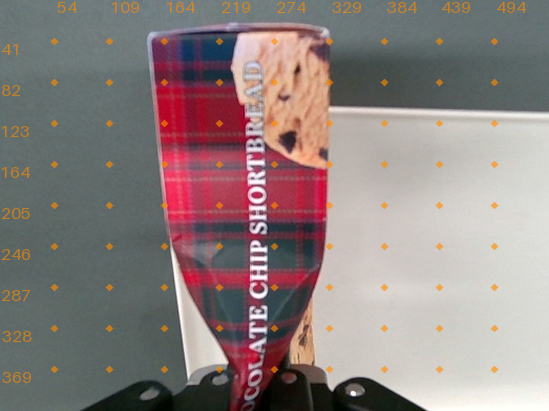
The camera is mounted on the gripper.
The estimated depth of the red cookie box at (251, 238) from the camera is 0.104 meters.
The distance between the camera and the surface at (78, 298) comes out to 0.294 meters.
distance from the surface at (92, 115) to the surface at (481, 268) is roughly 0.274 meters
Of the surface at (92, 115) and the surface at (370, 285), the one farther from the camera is the surface at (370, 285).
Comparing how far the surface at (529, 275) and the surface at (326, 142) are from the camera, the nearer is the surface at (326, 142).
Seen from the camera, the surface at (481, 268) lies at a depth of 0.278 meters.
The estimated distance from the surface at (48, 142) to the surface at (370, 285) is 0.230 meters.
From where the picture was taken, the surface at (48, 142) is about 0.253 meters away.
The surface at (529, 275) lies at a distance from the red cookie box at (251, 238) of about 0.260 meters.
